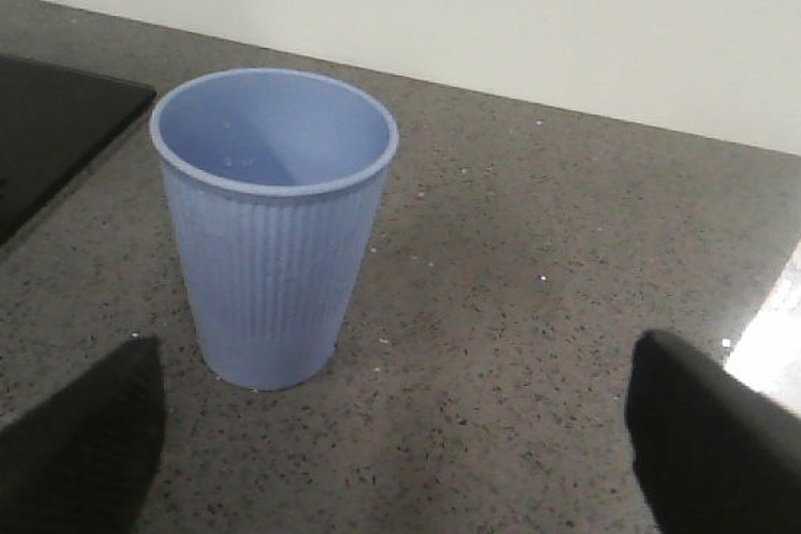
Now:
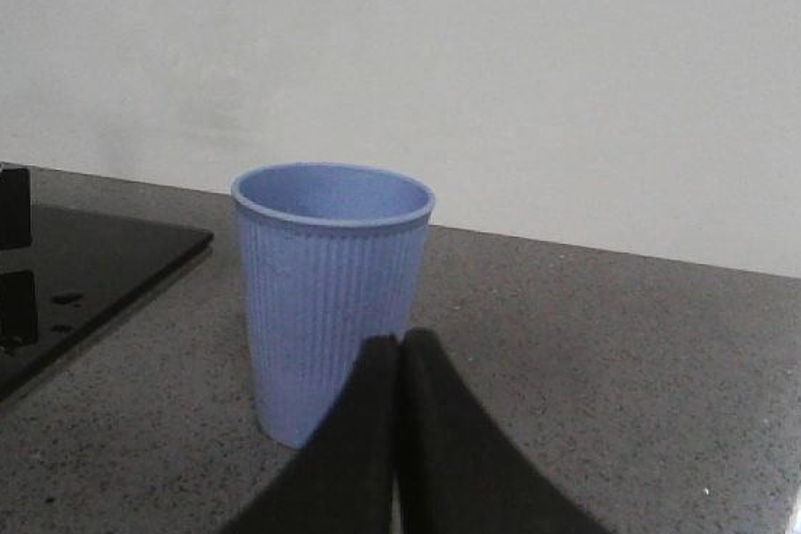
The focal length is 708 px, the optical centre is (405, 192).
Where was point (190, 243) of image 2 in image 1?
[128, 106]
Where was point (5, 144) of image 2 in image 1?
out of view
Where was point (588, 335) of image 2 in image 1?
[557, 231]
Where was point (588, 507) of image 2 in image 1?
[537, 454]
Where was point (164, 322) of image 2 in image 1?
[100, 214]
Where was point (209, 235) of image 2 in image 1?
[151, 93]
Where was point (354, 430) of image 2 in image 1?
on the gripper
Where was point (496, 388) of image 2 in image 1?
[456, 302]
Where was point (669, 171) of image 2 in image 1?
[668, 32]
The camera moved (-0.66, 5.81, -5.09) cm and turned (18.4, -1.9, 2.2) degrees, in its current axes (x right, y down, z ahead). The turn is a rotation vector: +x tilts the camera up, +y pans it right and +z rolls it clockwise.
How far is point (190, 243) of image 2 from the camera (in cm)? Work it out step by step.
Same point in image 1: (128, 106)
Lens distortion: small
With the camera's turn undone = (128, 106) rotated by (-18.4, 1.9, -2.2) degrees = (152, 346)
Disparity in y = 346 - 243 = 103 px
Pixels from centre = 346 - 192 = 154 px
Depth = (focal length × move down - pixels from centre × move ahead) / disparity = (708 × 5.81 - 154 × (-5.09)) / 103 = (4113.48 - (-783.86)) / 103 = 4897.34 / 103 = 47.5 cm
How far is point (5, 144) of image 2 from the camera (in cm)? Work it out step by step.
Same point in image 1: out of view, so can't triangulate
Depth ≈ 63.7 cm
